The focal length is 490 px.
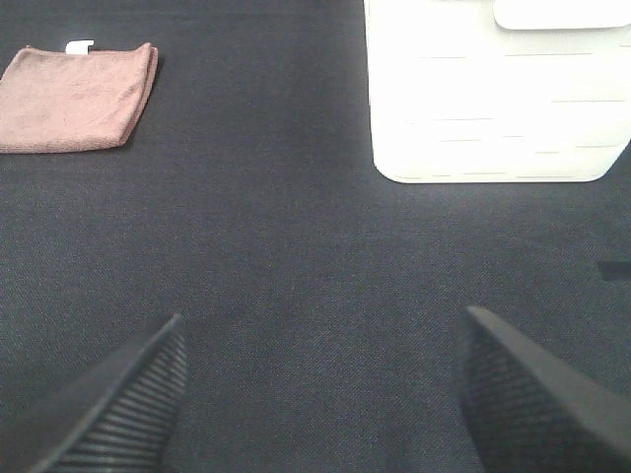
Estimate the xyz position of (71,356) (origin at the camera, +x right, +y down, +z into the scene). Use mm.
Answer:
(-184, 103, 375)

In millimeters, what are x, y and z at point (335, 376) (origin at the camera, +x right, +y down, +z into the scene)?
(15, 115, 360)

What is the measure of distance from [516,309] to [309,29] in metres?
0.44

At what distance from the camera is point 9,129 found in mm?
525

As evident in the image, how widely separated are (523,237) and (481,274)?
57 millimetres

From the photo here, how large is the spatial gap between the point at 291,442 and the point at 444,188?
0.26 m

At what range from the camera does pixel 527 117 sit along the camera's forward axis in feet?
1.28

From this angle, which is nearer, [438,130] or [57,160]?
[438,130]

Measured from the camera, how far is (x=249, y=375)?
0.36m

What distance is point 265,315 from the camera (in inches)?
15.42

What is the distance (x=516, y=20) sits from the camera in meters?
0.31

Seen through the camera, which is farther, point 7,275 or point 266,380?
point 7,275

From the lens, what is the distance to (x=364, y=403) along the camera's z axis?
348 mm

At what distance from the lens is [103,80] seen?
22.46 inches

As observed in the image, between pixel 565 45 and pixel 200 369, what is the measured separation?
0.34 metres

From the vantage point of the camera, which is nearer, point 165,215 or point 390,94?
point 390,94

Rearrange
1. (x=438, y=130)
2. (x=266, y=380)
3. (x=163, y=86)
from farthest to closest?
(x=163, y=86) > (x=438, y=130) > (x=266, y=380)

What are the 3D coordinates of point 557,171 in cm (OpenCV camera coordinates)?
(21.8, -4.3, 44.8)

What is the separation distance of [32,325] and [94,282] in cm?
5.4

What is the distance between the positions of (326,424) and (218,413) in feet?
0.25

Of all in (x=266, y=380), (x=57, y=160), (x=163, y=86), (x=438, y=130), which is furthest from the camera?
(x=163, y=86)

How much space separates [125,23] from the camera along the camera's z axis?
65.8cm

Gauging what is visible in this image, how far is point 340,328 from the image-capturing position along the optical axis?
383mm
